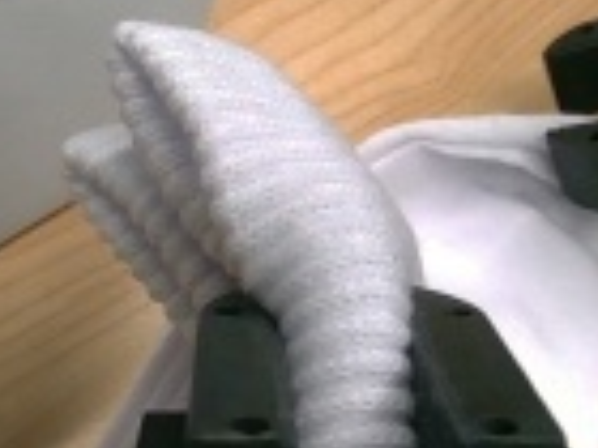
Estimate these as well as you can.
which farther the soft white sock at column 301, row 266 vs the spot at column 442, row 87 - the spot at column 442, row 87
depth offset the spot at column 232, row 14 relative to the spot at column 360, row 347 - 25.6 cm
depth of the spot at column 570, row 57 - 30.4 cm
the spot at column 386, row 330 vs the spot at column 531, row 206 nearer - the spot at column 386, row 330
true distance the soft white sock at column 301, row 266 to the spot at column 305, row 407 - 1.8 cm
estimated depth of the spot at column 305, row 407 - 9.3 cm
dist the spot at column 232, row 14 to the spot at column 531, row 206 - 13.2 cm
